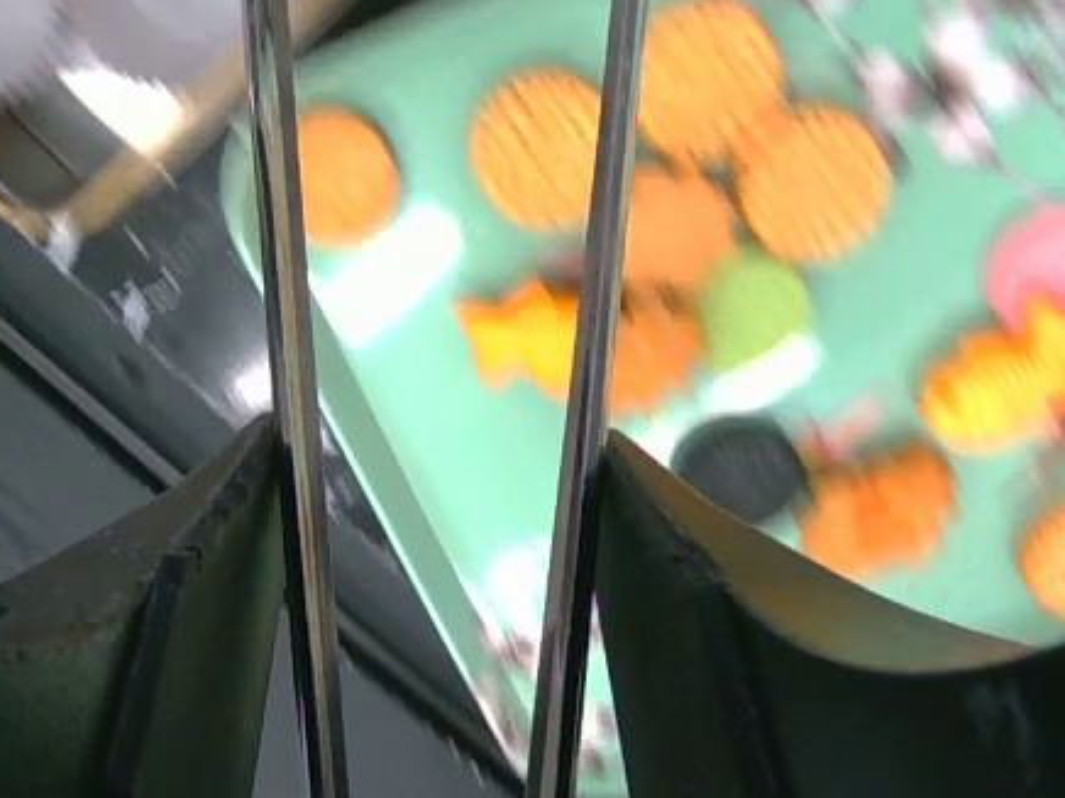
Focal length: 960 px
open gripper how much for one of the cookies in cm?
Answer: 4.2 cm
What is the depth value of the cookies in cm?
Answer: 28.9 cm
